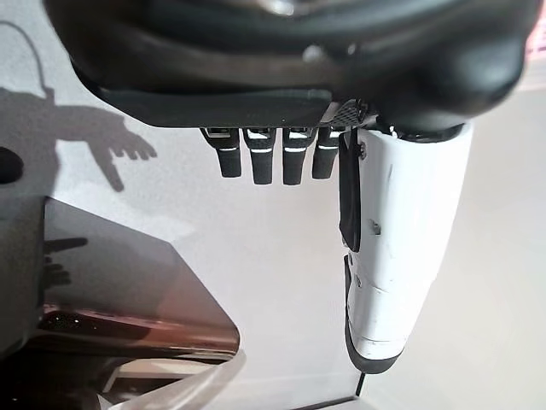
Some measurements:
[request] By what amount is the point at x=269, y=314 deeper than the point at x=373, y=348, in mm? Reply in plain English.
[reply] In this image, the point at x=269, y=314 is behind the point at x=373, y=348 by roughly 934mm.
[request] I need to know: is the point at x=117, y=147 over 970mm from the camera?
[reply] nope
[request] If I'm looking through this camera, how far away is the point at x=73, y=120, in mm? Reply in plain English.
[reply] The range from the camera to the point at x=73, y=120 is 539mm.
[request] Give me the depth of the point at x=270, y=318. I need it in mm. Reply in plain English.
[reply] The distance between the lens and the point at x=270, y=318 is 1045mm.
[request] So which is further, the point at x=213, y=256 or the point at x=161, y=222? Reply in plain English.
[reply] In terms of distance to the camera, between the point at x=213, y=256 and the point at x=161, y=222 the larger belongs to the point at x=213, y=256.
